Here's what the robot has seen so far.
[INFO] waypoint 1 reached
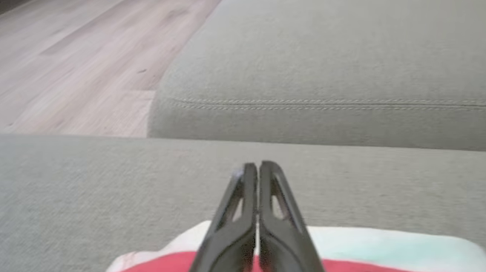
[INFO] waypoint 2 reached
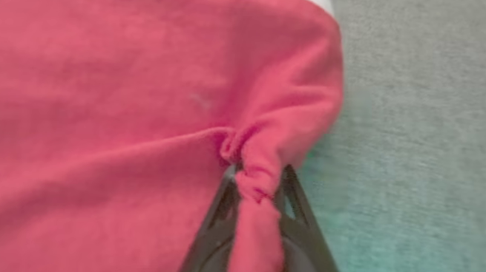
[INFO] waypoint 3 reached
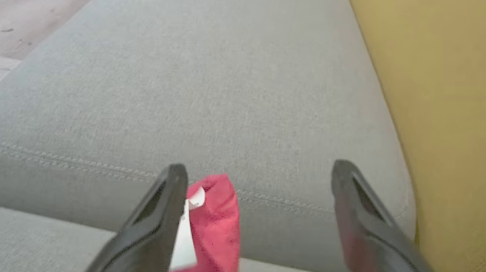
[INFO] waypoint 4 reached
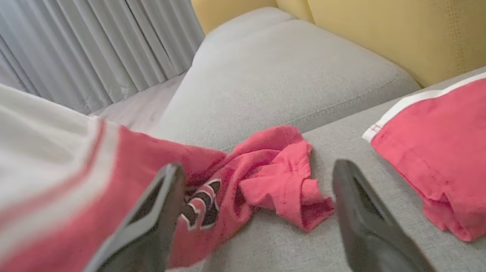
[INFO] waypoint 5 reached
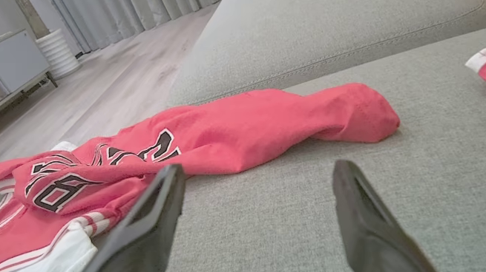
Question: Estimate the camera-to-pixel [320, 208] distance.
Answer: about 20.8 centimeters

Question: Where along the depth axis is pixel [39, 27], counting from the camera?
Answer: about 309.8 centimeters

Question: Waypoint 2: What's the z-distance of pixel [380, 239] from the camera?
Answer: about 10.7 centimeters

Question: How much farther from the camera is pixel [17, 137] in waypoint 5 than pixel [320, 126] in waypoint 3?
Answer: 165.0 centimeters

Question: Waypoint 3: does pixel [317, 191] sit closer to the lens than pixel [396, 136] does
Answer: yes

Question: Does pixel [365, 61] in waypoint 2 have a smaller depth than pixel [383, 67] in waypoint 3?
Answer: yes

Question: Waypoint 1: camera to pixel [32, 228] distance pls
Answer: about 22.0 centimeters

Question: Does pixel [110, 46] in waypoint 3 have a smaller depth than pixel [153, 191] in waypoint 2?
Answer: no

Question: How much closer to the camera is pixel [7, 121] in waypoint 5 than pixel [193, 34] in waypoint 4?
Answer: 106.4 centimeters

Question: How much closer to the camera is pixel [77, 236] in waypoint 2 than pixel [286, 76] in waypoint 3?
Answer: 45.1 centimeters

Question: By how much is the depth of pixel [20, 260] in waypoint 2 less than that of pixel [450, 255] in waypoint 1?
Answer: 6.0 centimeters

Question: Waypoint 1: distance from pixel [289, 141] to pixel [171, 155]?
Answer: about 16.0 centimeters

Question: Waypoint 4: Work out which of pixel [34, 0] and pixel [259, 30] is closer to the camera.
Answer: pixel [259, 30]

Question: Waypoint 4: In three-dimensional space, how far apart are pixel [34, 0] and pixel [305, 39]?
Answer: about 338.1 centimeters

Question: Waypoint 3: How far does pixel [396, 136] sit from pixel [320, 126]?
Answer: about 13.6 centimeters

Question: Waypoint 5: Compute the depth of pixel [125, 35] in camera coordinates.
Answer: about 379.5 centimeters

